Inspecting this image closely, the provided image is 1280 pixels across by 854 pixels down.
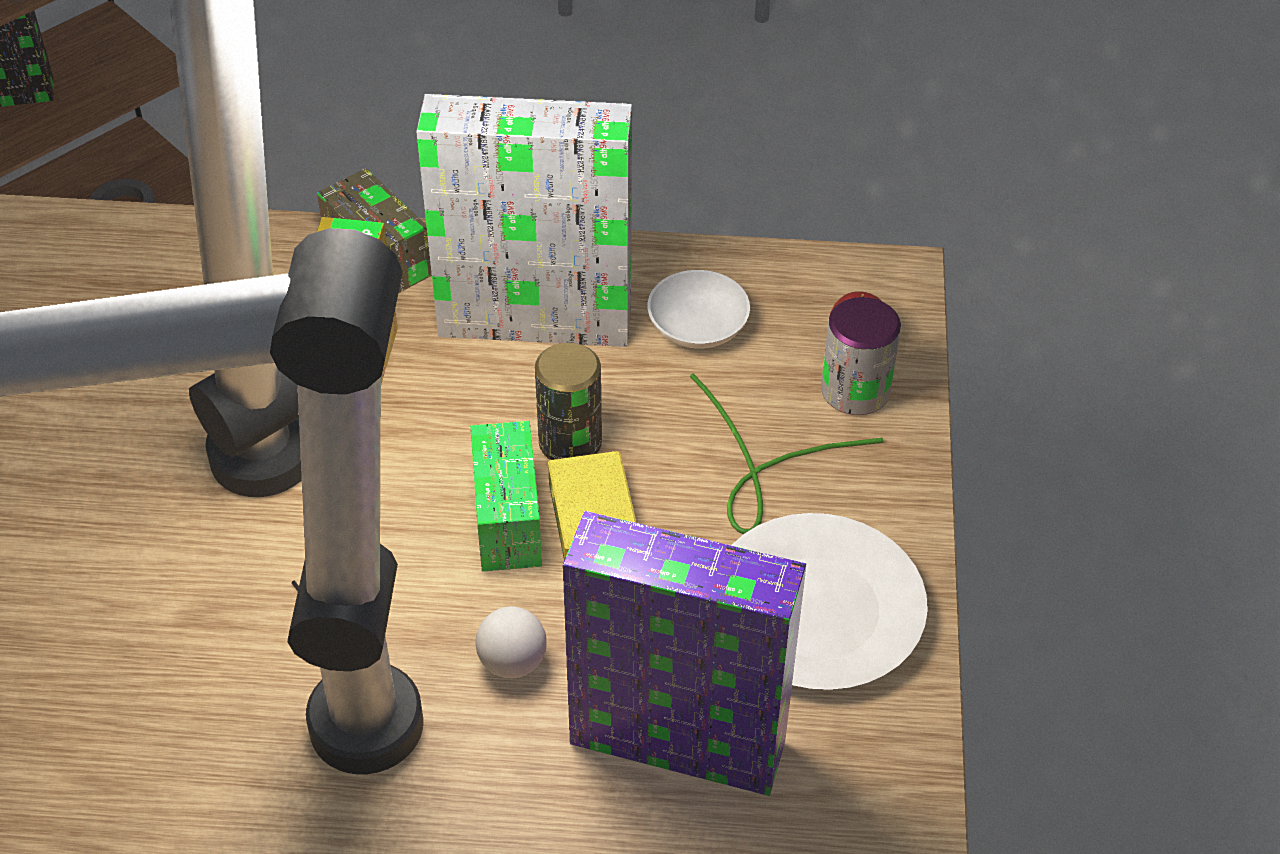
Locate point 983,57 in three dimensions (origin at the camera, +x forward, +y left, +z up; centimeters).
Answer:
(364.5, -65.1, 70.0)

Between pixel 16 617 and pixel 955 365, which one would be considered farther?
pixel 955 365

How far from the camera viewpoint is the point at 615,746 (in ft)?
5.734

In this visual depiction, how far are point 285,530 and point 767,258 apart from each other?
63.6cm

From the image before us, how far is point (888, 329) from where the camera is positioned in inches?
77.31

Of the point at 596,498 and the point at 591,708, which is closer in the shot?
the point at 591,708

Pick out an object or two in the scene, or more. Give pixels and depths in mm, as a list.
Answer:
- plate (846, 597): 1875 mm

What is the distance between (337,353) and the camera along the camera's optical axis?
1.328 metres

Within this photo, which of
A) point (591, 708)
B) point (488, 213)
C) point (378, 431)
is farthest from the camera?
point (488, 213)

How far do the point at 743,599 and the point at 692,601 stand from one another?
0.041 metres

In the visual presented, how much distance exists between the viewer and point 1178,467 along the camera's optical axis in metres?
2.990

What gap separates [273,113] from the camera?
352.6 cm

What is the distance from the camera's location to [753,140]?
11.435ft

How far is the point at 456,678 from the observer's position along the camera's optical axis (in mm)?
1815

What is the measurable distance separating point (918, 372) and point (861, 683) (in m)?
0.421

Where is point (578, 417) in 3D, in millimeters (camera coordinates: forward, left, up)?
(1927, 62, 10)

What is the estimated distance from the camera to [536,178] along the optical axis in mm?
1917

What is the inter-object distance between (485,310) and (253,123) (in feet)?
1.766
